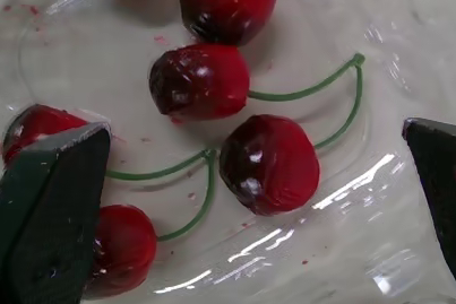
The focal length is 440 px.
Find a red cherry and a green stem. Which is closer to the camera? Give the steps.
Red cherry: at (268, 159), depth ≈ 13.4 cm
Green stem: at (278, 97), depth ≈ 15.6 cm
Depths: 13.4 < 15.6
Answer: red cherry
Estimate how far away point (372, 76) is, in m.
0.16
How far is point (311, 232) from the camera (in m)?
0.15
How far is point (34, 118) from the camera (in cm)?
13.8
